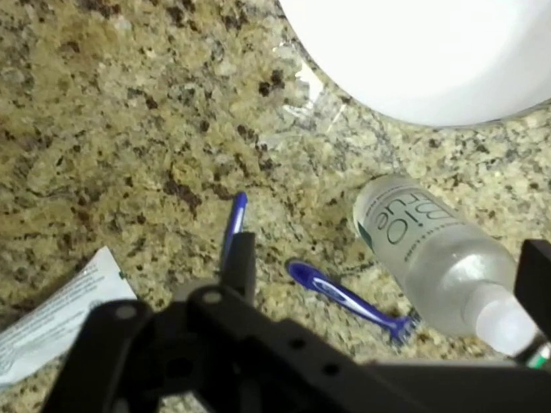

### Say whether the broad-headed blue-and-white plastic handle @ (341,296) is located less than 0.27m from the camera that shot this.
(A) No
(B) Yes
A

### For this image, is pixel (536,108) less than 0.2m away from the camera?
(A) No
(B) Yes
A

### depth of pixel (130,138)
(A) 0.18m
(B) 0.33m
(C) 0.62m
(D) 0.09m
B

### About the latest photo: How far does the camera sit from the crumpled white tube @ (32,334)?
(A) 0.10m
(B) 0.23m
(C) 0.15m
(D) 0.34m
D

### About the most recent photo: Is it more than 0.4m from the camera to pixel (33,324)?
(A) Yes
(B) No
B

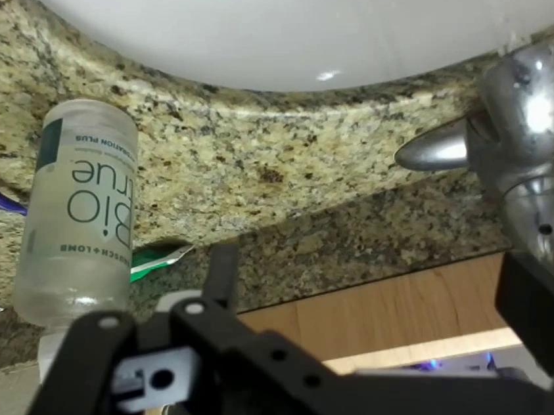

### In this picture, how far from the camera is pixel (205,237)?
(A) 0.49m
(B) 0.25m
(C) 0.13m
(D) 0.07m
A

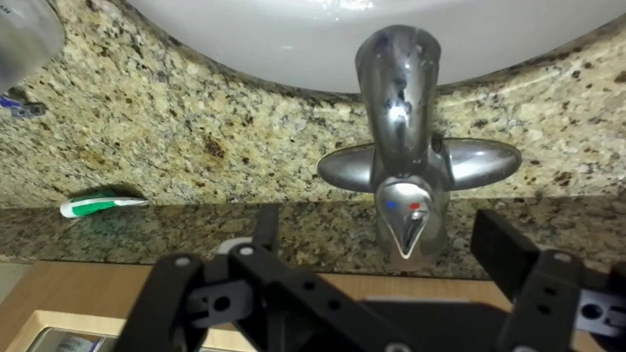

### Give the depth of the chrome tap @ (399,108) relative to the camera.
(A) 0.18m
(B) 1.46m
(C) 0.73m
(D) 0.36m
A

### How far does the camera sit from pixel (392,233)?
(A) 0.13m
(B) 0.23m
B

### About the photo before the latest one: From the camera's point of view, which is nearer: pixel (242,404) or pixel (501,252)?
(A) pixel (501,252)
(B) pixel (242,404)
B

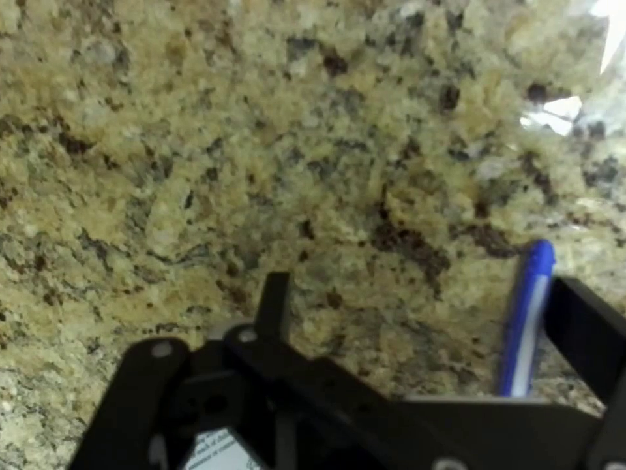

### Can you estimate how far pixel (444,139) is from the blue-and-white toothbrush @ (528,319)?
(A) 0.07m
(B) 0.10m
A

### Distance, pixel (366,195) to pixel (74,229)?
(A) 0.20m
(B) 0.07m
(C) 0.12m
C

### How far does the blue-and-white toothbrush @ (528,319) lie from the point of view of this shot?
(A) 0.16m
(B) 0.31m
A

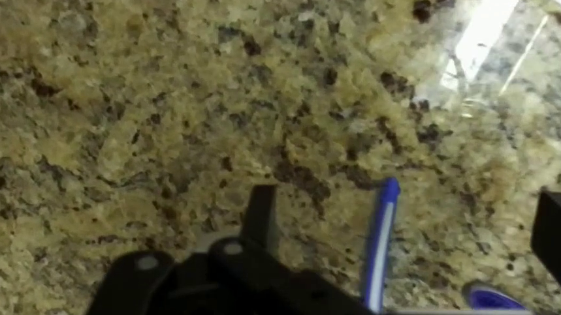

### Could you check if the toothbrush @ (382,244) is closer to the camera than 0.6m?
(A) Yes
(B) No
A

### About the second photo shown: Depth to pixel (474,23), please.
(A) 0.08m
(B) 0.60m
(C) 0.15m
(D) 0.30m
D

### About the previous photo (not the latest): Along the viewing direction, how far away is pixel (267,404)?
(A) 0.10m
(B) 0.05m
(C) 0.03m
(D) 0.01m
A

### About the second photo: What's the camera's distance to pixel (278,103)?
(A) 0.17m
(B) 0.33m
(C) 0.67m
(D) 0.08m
B

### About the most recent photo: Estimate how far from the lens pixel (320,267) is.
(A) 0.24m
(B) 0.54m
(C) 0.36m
A

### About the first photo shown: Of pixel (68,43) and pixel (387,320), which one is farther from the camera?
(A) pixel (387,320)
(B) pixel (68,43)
A

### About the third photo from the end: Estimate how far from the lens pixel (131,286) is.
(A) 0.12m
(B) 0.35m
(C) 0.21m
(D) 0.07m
B

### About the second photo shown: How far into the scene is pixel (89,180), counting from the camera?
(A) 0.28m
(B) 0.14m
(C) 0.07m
A

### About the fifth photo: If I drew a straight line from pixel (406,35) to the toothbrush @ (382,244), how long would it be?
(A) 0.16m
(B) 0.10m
B

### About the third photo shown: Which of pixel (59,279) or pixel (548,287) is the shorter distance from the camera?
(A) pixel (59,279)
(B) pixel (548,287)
B

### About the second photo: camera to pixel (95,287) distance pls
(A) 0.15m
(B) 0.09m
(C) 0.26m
C

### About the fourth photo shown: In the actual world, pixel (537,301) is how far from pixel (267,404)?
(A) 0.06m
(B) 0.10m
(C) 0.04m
B

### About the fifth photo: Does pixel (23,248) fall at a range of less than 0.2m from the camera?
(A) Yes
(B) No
B

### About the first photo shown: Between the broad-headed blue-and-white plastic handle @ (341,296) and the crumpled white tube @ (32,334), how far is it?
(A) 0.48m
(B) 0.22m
B

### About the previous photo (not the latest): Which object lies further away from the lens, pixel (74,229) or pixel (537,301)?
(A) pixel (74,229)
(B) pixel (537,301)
A

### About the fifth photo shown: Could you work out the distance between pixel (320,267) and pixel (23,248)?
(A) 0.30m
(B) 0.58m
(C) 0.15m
C

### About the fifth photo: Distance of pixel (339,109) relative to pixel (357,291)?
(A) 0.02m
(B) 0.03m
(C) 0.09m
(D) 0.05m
C

